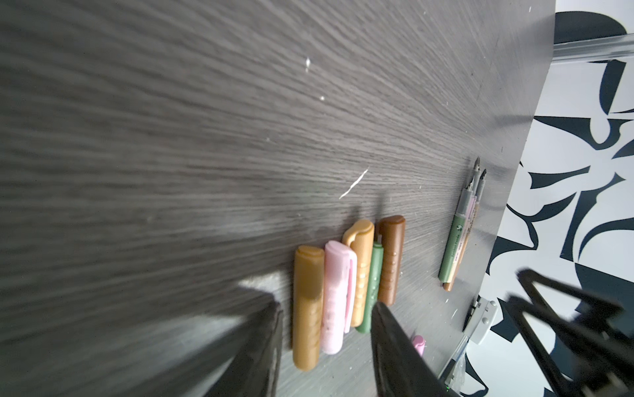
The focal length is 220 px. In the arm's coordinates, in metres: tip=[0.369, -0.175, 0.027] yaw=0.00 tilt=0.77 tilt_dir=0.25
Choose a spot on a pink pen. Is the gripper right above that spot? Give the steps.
Pink pen: at (340, 261)
Spot straight below the gripper: (315, 310)
Error right in the image ≈ 0.016 m
Error up in the image ≈ 0.016 m
Image right, in the arm's axes = (cos(yaw), sin(yaw)) = (cos(0.00), sin(0.00)) = (1.000, 0.000)
Image up, in the arm's axes = (-sin(yaw), cos(yaw)) = (0.000, 1.000)
Move = error right × image right + error up × image up = 0.016 × (1.000, 0.000) + 0.016 × (0.000, 1.000) = (0.016, 0.016) m
Goal = tip + move = (0.369, -0.175) + (0.016, 0.016) = (0.385, -0.159) m
Distance to move = √(0.016² + 0.016²) = 0.023 m
Lined up (within 0.02 m)? 0.023 ≥ 0.02, so no
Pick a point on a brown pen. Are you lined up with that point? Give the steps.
Brown pen: at (309, 255)
Spot straight below the gripper: (315, 310)
Error right in the image ≈ -0.002 m
Error up in the image ≈ 0.026 m
Image right, in the arm's axes = (cos(yaw), sin(yaw)) = (cos(0.00), sin(0.00)) = (1.000, 0.000)
Image up, in the arm's axes = (-sin(yaw), cos(yaw)) = (0.000, 1.000)
Move = error right × image right + error up × image up = -0.002 × (1.000, 0.000) + 0.026 × (0.000, 1.000) = (-0.002, 0.026) m
Goal = tip + move = (0.369, -0.175) + (-0.002, 0.026) = (0.367, -0.149) m
Distance to move = √((-0.002)² + 0.026²) = 0.026 m
Lined up (within 0.02 m)? 0.026 ≥ 0.02, so no
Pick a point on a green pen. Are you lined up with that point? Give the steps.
Green pen: at (377, 248)
Spot straight below the gripper: (315, 310)
Error right in the image ≈ 0.046 m
Error up in the image ≈ 0.010 m
Image right, in the arm's axes = (cos(yaw), sin(yaw)) = (cos(0.00), sin(0.00)) = (1.000, 0.000)
Image up, in the arm's axes = (-sin(yaw), cos(yaw)) = (0.000, 1.000)
Move = error right × image right + error up × image up = 0.046 × (1.000, 0.000) + 0.010 × (0.000, 1.000) = (0.046, 0.010) m
Goal = tip + move = (0.369, -0.175) + (0.046, 0.010) = (0.415, -0.165) m
Distance to move = √(0.046² + 0.010²) = 0.047 m
Lined up (within 0.02 m)? 0.047 ≥ 0.02, so no
